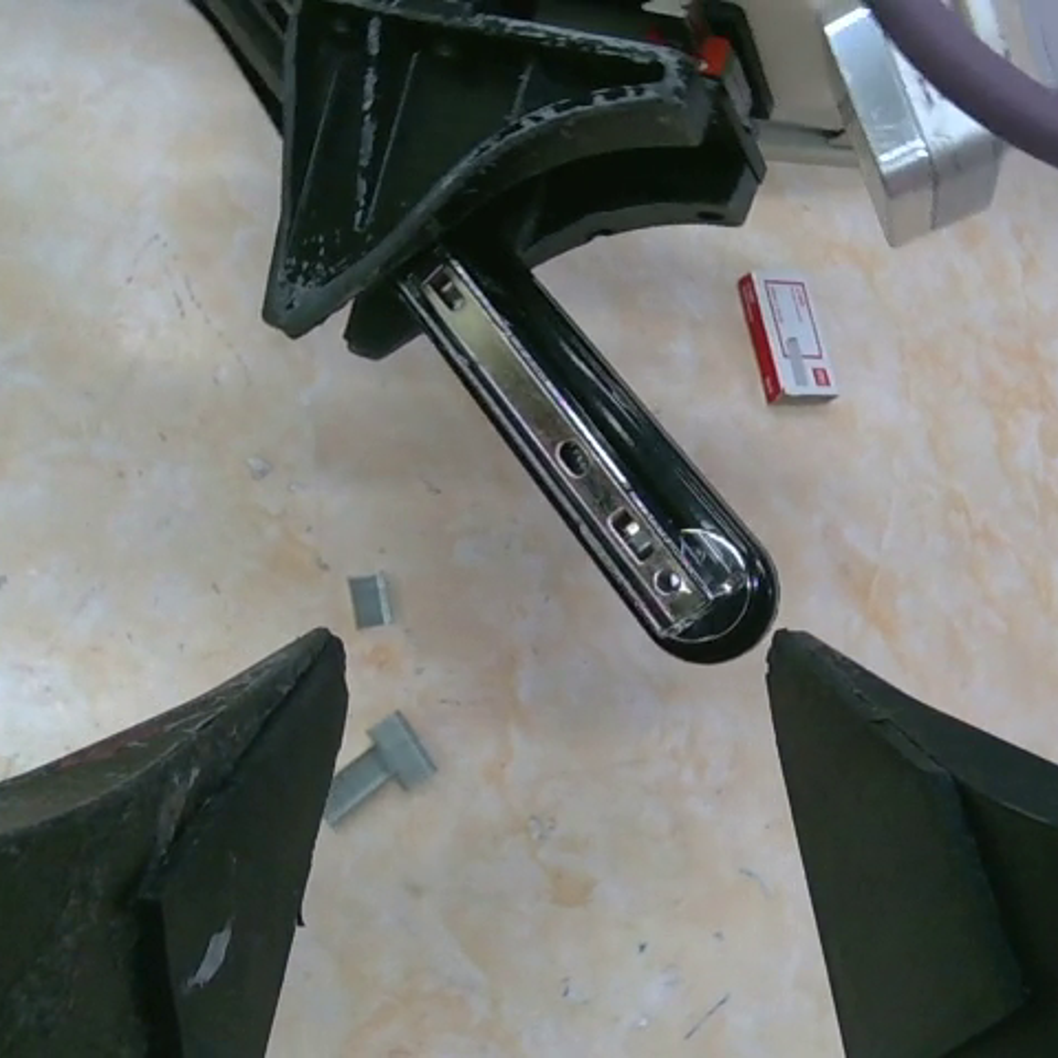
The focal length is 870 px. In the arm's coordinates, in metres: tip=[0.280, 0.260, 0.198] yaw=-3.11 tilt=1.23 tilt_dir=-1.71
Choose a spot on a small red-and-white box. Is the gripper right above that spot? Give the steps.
Small red-and-white box: pixel (776, 303)
Spot straight below the gripper: (345, 740)
Gap right in the picture ≈ 0.191 m
Gap up in the picture ≈ 0.221 m
Picture right, in the arm's axes = (cos(yaw), sin(yaw)) = (cos(-3.11), sin(-3.11)) = (-1.000, -0.032)
Picture up, in the arm's axes = (-sin(yaw), cos(yaw)) = (0.032, -1.000)
Move = gap right × picture right + gap up × picture up = 0.191 × (-1.000, -0.032) + 0.221 × (0.032, -1.000) = (-0.184, -0.227) m
Target = tip + move = (0.280, 0.260) + (-0.184, -0.227) = (0.096, 0.033) m
Distance to move = √((-0.184)² + (-0.227)²) = 0.292 m
Lined up (within 0.02 m)? 0.292 ≥ 0.02, so no
